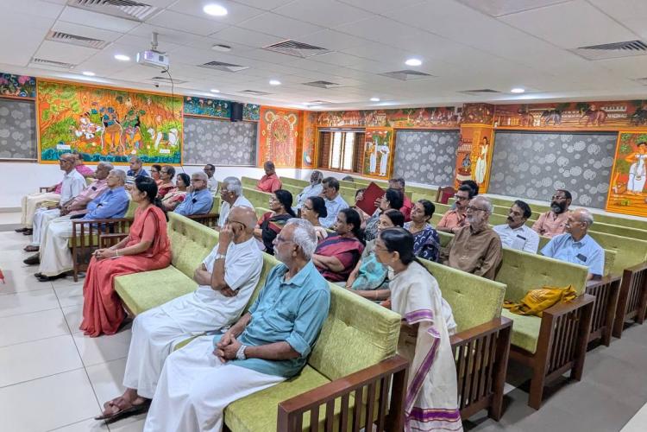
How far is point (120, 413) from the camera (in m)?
2.31
